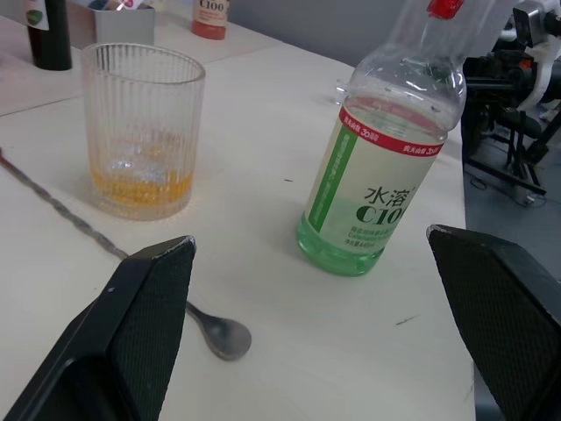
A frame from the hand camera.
(1) How much farther away does pixel 518,100 sit than pixel 337,404? No need to be exact.
Solution: 26 cm.
(2) Which is at less depth: pixel 521,89 or pixel 438,66?
Solution: I'd say pixel 438,66.
(3) From where the camera stands, is pixel 294,234 or pixel 157,89 closer?
Solution: pixel 157,89
